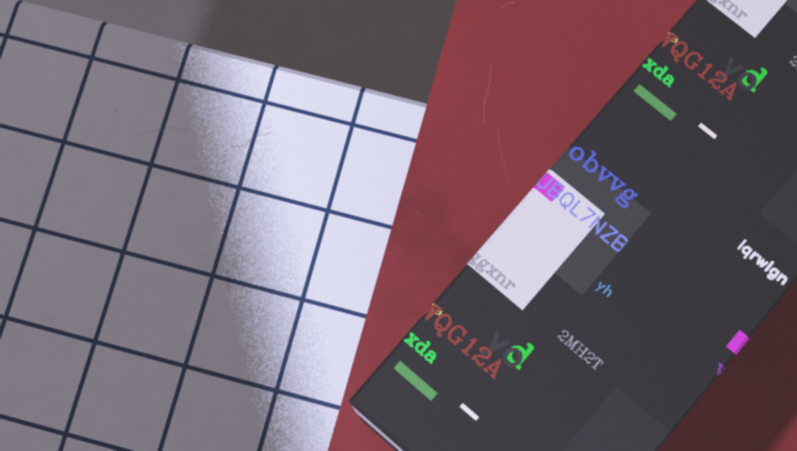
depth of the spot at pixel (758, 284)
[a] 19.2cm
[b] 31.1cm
[b]
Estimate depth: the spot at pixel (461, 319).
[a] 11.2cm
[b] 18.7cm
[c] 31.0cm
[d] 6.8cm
[c]
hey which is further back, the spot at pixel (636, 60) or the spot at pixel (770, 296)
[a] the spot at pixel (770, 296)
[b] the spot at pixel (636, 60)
[b]
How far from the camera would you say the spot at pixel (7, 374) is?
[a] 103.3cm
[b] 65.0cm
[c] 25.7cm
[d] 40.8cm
[d]
